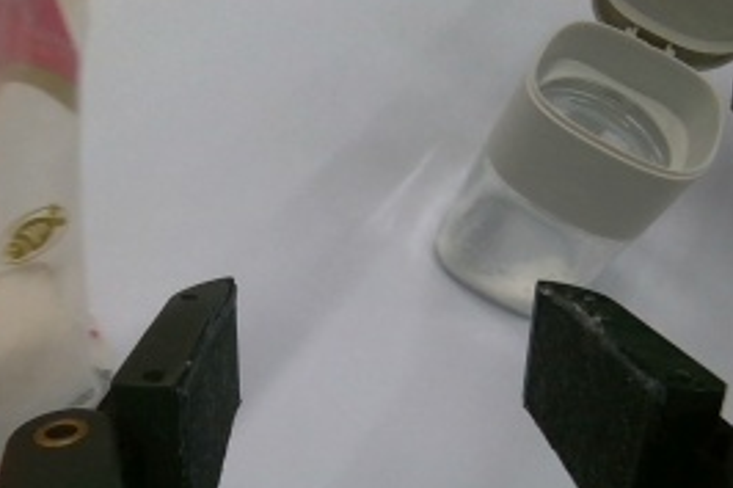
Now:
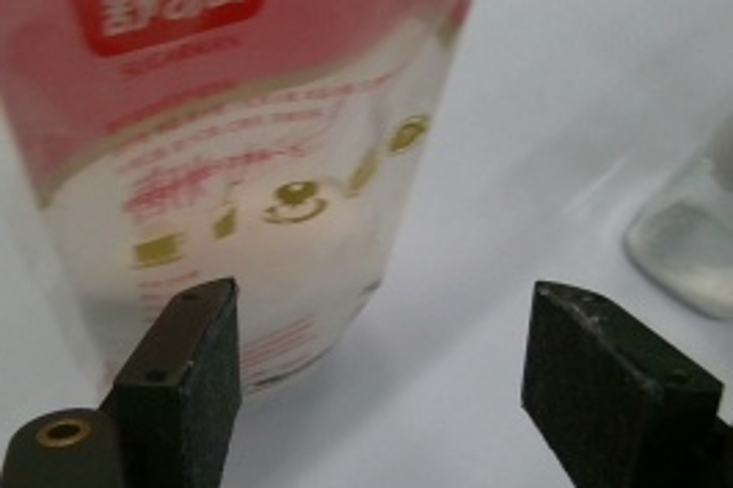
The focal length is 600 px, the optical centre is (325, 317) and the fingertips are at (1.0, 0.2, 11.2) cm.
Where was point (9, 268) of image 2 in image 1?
out of view
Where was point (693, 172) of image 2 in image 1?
[481, 172]
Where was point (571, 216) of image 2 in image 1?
[379, 225]
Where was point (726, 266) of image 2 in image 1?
[545, 255]
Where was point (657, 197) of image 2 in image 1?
[459, 197]
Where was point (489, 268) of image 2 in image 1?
[301, 287]
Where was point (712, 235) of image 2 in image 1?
[526, 227]
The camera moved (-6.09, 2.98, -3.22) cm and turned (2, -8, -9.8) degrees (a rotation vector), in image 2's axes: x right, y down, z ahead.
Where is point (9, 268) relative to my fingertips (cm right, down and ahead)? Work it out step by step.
In image 1: out of view, so can't triangulate
Estimated depth ~ 25.6 cm
Right of the camera = (x - centre x) * depth / focal length = (9 - 325) * 25.6 / 600 = -13.5 cm
Down from the camera = (y - centre y) * depth / focal length = (268 - 317) * 25.6 / 600 = -2.1 cm
Offset = (right, down, depth) - fingertips = (-13.5, -2.1, 25.6) - (1.0, 0.2, 11.2) = (-14.5, -2.3, 14.4) cm
Between the fingers? no
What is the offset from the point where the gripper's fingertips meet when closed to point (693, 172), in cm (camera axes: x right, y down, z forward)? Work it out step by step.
In image 1: (481, 172)
Lens distortion: small
Corrected for the turn = (481, 172) rotated by (-2, 8, 9.8) degrees = (595, 224)
Disparity in x = 595 - 693 = -98 px
Pixels from centre = 595 - 325 = 270 px
Depth = (focal length * move right - pixels from centre * move ahead) / disparity = (600 * (-6.09) - 270 * (-3.22)) / (-98) = (-3654 - (-869.4)) / (-98) = -2784.6 / (-98) = 28.4 cm
Right of the camera ~ 17.6 cm
Down from the camera ~ -6.9 cm
Offset = (right, down, depth) - fingertips = (17.6, -6.9, 28.4) - (1.0, 0.2, 11.2) = (16.6, -7.1, 17.2) cm
Between the fingers? no
